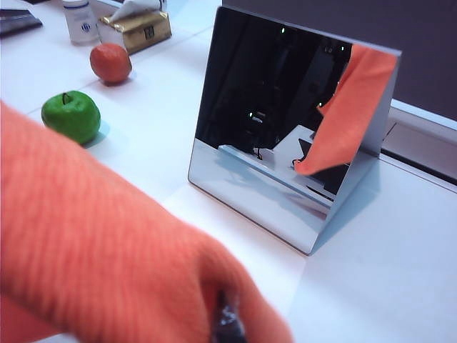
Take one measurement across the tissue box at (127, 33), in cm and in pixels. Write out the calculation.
Actual span ≈ 15.8 cm
Endpoints: (101, 37), (170, 29)
Apparent span = √((170 − 101)² + (37 − 29)²) = 69 px
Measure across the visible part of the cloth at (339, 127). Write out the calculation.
Actual span ≈ 11.9 cm
Endpoints: (319, 171), (375, 50)
Apparent span = √((375 − 319)² + (171 − 50)²) = 133 px
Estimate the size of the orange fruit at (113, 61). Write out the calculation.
Actual span ≈ 7.0 cm
Endpoints: (92, 68), (128, 57)
Apparent span = √((128 − 92)² + (68 − 57)²) = 38 px
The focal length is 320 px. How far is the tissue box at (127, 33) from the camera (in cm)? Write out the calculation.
Distance = focal length × actual span ÷ apparent span = 320 × 15.8 ÷ 69 = 73.3 cm
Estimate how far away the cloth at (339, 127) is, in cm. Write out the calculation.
Distance = focal length × actual span ÷ apparent span = 320 × 11.9 ÷ 133 = 28.6 cm
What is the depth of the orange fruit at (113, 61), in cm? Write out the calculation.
Distance = focal length × actual span ÷ apparent span = 320 × 7.0 ÷ 38 = 58.9 cm
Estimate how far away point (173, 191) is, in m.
0.45
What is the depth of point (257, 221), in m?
0.41
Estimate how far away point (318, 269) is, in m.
0.37
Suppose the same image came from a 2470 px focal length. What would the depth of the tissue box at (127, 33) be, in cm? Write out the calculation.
Distance = focal length × actual span ÷ apparent span = 2470 × 15.8 ÷ 69 = 565.6 cm
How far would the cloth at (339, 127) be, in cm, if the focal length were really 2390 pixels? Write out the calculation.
Distance = focal length × actual span ÷ apparent span = 2390 × 11.9 ÷ 133 = 213.8 cm
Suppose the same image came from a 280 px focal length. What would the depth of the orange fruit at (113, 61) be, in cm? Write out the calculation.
Distance = focal length × actual span ÷ apparent span = 280 × 7.0 ÷ 38 = 51.6 cm
